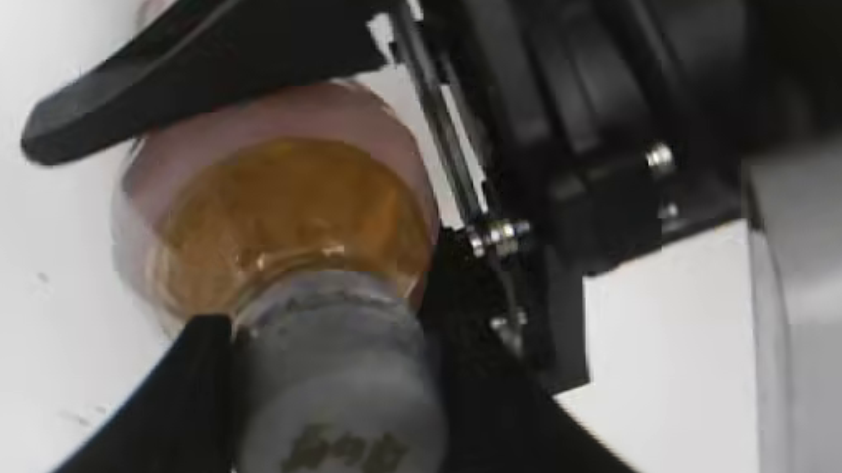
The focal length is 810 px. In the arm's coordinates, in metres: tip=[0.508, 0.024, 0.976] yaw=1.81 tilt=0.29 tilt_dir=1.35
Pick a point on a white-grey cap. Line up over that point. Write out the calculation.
White-grey cap: at (341, 425)
Where the gripper would land: (340, 384)
Gap right in the image ≈ -0.003 m
Gap up in the image ≈ 0.007 m, ignoring height (the point only appears below the landing spot because of the viewpoint)
Image right, in the arm's axes = (cos(yaw), sin(yaw)) = (cos(1.81), sin(1.81)) = (-0.237, 0.972)
Image up, in the arm's axes = (-sin(yaw), cos(yaw)) = (-0.972, -0.237)
Move = gap right * image right + gap up * image up = -0.003 * (-0.237, 0.972) + 0.007 * (-0.972, -0.237) = (-0.006, -0.005) m
Target = tip + move = (0.508, 0.024) + (-0.006, -0.005) = (0.502, 0.019) m
Length of the move = sqrt((-0.006)^2 + (-0.005)^2) = 0.008 m
Lined up to begin with (within 0.02 m)? 0.008 < 0.02, so yes
